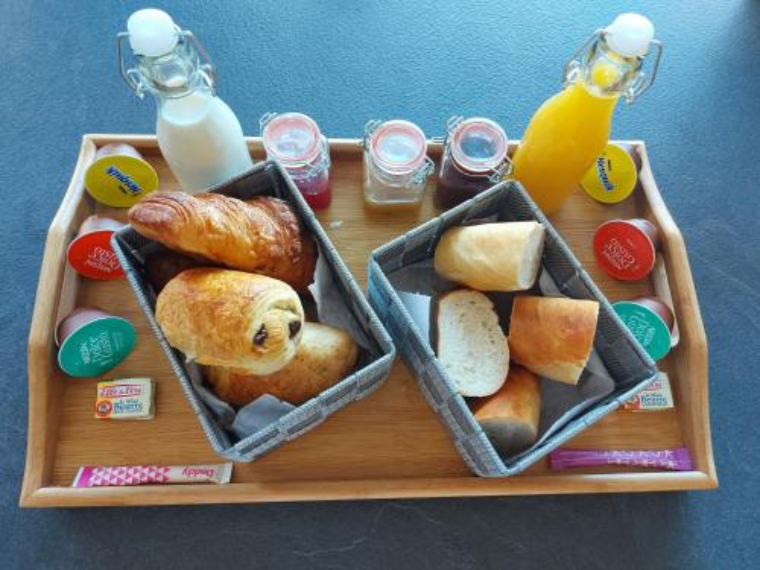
Input: For the log: distance between the glass bottle of milk near (184,102) and the croissant near (231,233)? Give it in inches. Format: JSON
Output: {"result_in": 4}
Input: The wooden tray, length end to end? Give it in inches. Format: JSON
Output: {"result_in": 20}
Input: how long is the croissant near (231,233)
Give it in inches. Format: JSON
Output: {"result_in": 5}
Input: Work out how far the woven gray basket near (345,286) is from the camera's viewpoint. Give it in inches. Format: JSON
Output: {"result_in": 24}
Input: Width across the woven gray basket near (345,286), please. Give it in inches. Format: JSON
Output: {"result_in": 6}
